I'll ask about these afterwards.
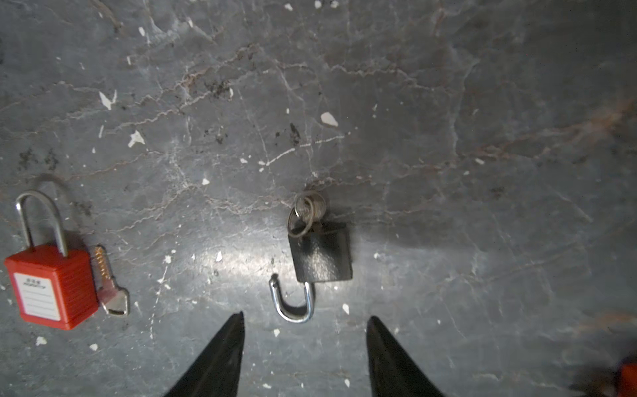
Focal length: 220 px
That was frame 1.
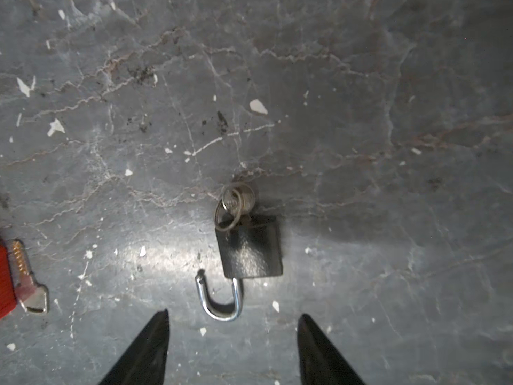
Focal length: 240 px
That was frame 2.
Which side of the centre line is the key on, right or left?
left
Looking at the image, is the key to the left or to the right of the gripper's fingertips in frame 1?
left
